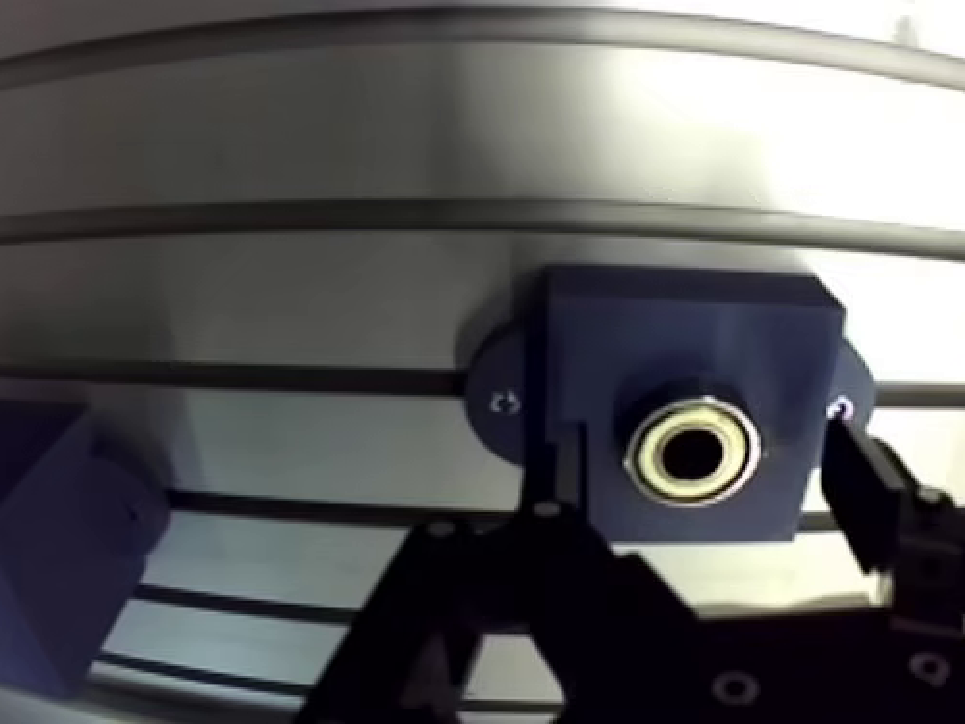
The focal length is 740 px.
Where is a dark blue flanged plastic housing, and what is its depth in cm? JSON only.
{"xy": [682, 328], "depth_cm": 17.8}
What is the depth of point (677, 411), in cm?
17.7
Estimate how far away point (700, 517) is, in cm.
20.2
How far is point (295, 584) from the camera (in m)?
0.246
